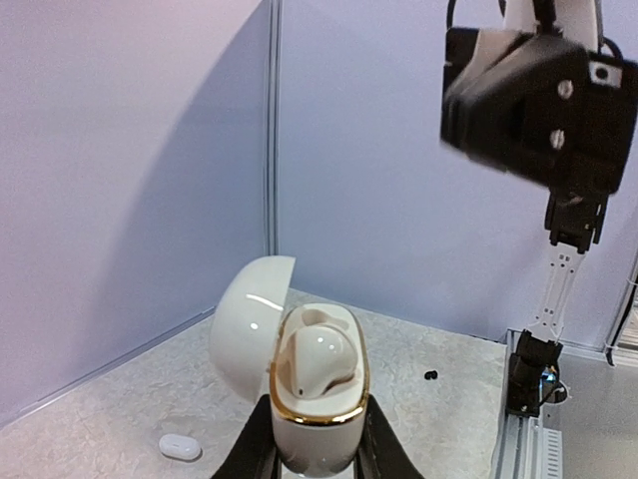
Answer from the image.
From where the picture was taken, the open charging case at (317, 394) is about 7 centimeters away.
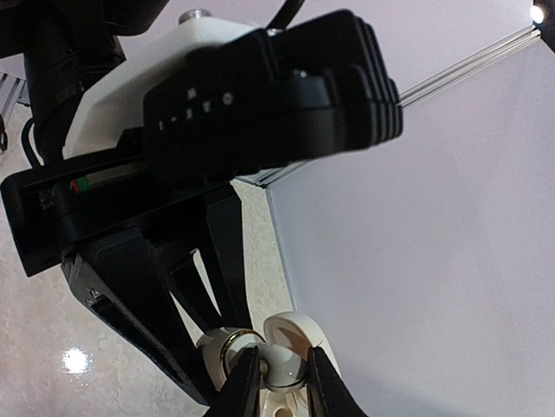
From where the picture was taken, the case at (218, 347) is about 9 centimeters away.
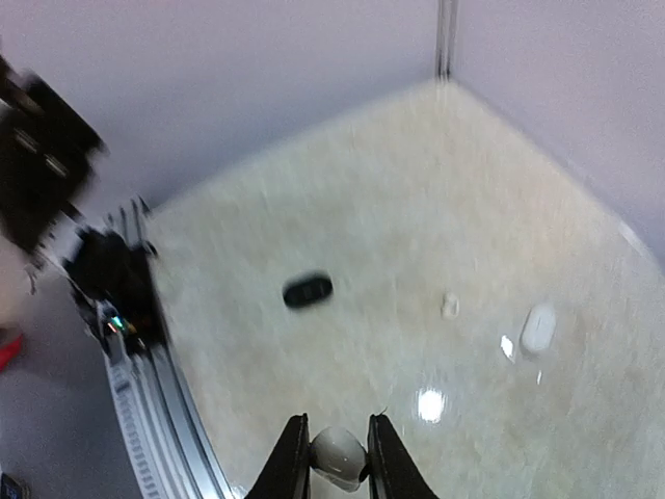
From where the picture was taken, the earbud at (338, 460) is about 8 centimeters away.
